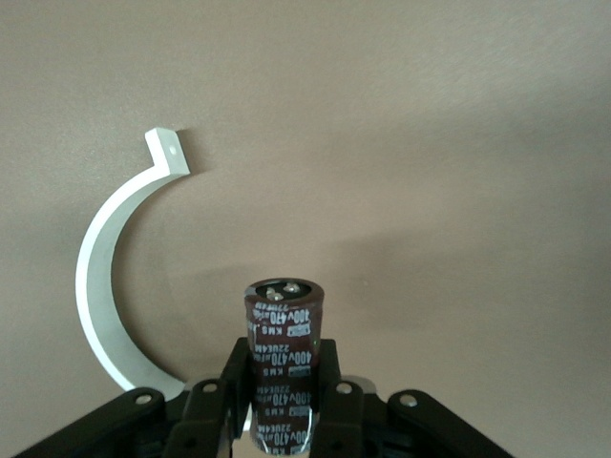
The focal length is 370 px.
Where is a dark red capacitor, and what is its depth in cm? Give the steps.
Pixel: (284, 348)
Edge pixels: (252, 366), (317, 366)
Size in pixels = 317 − 252 = 65 px
Physical size ≈ 2.3 cm
Depth = focal length × physical size ÷ size in pixels = 370 × 2.3 ÷ 65 = 13.1 cm
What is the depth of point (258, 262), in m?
0.23
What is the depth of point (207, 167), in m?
0.22
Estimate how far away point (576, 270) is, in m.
0.22
